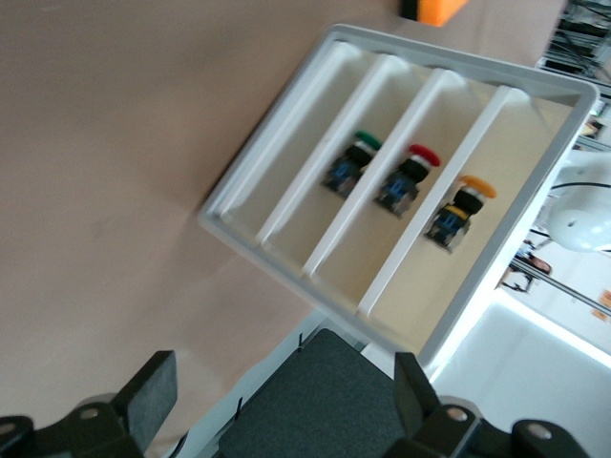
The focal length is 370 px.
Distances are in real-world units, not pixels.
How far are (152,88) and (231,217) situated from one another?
0.158 meters

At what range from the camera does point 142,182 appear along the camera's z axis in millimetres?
363

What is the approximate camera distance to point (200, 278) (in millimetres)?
499

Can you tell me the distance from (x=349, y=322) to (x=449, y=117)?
0.825 feet

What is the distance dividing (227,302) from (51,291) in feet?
0.862

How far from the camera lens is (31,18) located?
24.2 centimetres

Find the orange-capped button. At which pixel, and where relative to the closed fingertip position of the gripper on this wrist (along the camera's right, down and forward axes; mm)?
[461, 205], offset (166, -90, 211)

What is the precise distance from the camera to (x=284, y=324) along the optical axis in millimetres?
773

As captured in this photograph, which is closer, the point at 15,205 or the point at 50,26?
the point at 50,26

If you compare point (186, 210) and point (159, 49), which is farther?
point (186, 210)

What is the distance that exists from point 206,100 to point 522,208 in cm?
30.6

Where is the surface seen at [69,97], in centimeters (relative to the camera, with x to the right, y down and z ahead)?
(-18.2, -10.3, 27.9)

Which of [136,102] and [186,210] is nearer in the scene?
[136,102]

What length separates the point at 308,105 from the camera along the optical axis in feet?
1.459

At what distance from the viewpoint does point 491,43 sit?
83.0cm

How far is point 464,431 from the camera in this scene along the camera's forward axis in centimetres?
9.7

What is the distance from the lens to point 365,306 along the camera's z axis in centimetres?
35.2

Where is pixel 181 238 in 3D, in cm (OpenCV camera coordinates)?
(-15.0, 0.6, 43.8)
